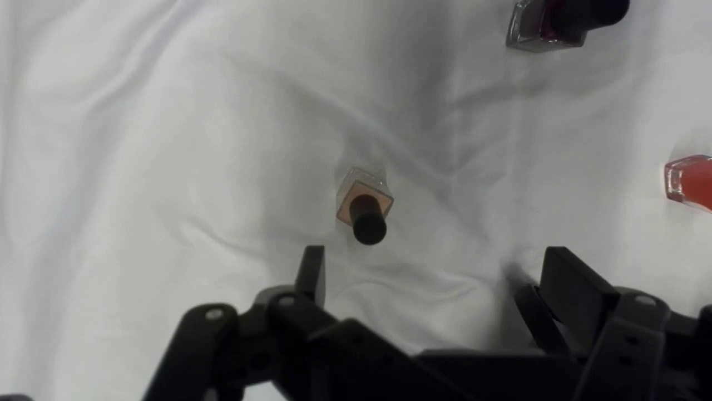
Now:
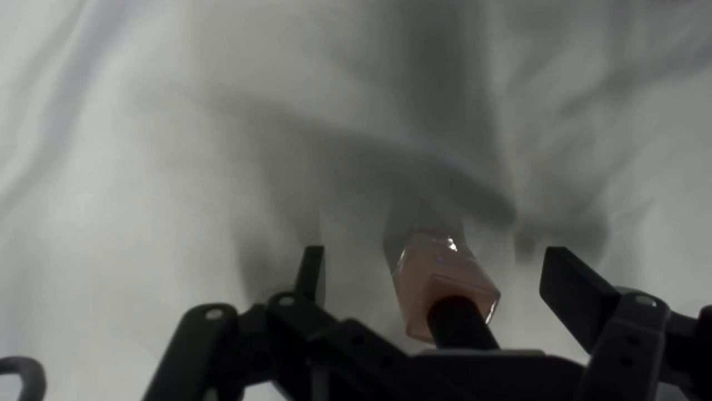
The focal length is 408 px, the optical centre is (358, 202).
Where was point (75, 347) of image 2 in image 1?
[124, 213]
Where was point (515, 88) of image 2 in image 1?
[430, 89]
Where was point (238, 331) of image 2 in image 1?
on the gripper
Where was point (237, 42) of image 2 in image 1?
[268, 33]
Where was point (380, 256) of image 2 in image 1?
[335, 182]
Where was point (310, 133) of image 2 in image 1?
[303, 95]
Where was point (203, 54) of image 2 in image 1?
[246, 36]
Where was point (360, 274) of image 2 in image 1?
[321, 193]
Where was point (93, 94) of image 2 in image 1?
[174, 49]
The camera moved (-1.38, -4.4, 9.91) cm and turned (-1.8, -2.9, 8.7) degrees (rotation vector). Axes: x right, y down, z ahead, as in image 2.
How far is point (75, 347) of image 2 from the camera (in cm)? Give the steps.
Same point in image 1: (124, 213)
Lens distortion: small
Corrected for the turn = (124, 213) rotated by (1.8, 2.9, -8.7) degrees = (154, 233)
Shift in y = 233 - 347 = -114 px
Pixels from centre = 233 - 202 = 31 px
Depth = (focal length · move down - pixels from centre · move ahead) / shift = (408 · (-4.4) - 31 · 9.91) / (-114) = (-1795.2 - 307.21) / (-114) = -2102.41 / (-114) = 18.4 cm
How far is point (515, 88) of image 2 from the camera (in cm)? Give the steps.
Same point in image 1: (430, 89)
Lens distortion: small
Corrected for the turn = (430, 89) rotated by (1.8, 2.9, -8.7) degrees = (433, 63)
Shift in x = 433 - 515 = -82 px
Pixels from centre = 433 - 358 = 75 px
Depth = (focal length · move right - pixels from centre · move ahead) / shift = (408 · (-1.38) - 75 · 9.91) / (-82) = (-563.04 - 743.25) / (-82) = -1306.29 / (-82) = 15.9 cm
